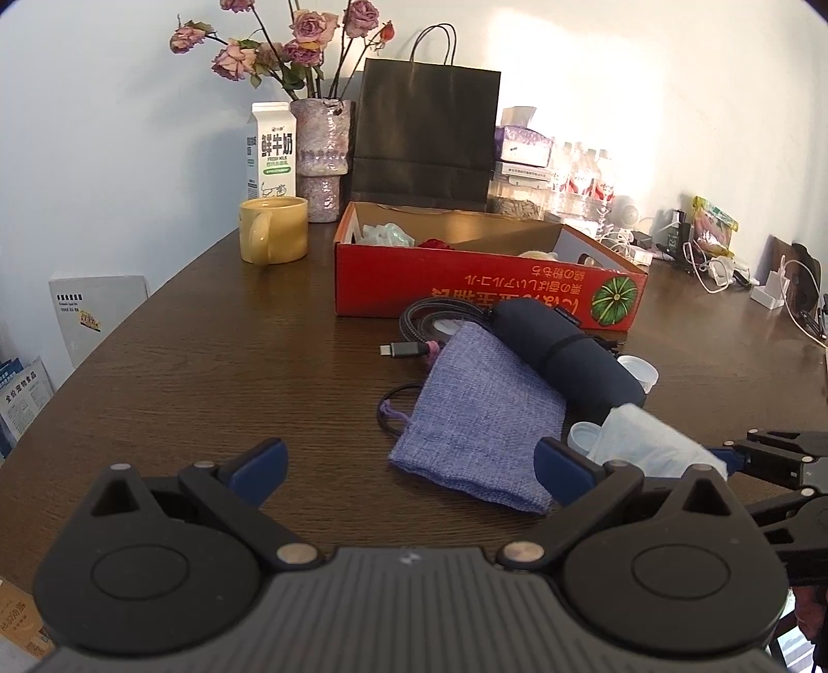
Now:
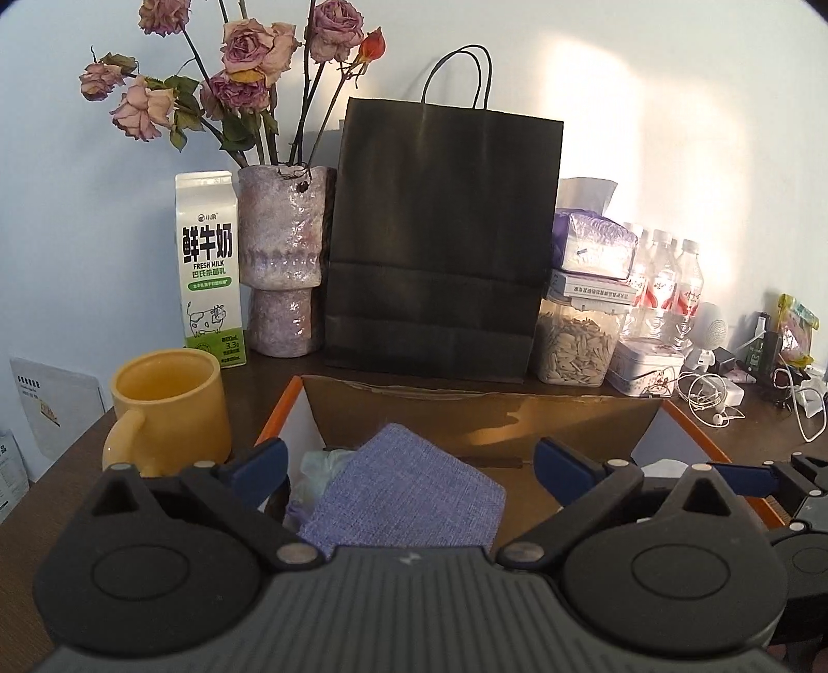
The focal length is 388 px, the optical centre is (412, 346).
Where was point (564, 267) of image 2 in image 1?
[502, 158]
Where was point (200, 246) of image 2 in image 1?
[272, 147]
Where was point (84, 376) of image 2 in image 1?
[133, 276]
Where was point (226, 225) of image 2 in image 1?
[289, 134]
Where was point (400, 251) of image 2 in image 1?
[399, 151]
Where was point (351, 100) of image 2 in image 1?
[367, 59]
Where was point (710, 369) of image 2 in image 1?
[629, 243]
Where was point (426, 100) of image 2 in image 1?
[414, 59]
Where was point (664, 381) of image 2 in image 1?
hidden
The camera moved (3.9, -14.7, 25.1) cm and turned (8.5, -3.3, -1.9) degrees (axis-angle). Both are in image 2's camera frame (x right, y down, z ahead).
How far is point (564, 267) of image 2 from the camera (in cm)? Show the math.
Match in image 1: (502, 158)
Lens distortion: too large to triangulate
Depth ≈ 40.2 cm
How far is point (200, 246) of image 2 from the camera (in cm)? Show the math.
Match in image 1: (272, 147)
Lens distortion: too large to triangulate
Depth ≈ 36.4 cm
